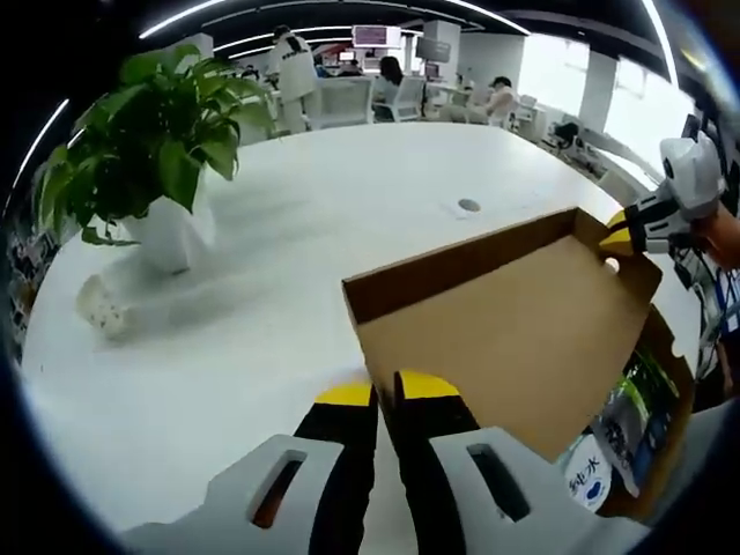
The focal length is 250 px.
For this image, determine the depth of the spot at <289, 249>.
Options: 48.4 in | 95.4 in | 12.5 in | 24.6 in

12.5 in

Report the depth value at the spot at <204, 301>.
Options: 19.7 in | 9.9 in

9.9 in

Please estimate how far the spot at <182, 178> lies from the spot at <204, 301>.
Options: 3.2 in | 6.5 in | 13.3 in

6.5 in

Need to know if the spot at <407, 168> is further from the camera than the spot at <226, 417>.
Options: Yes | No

Yes

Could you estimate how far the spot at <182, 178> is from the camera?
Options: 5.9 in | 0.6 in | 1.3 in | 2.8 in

5.9 in

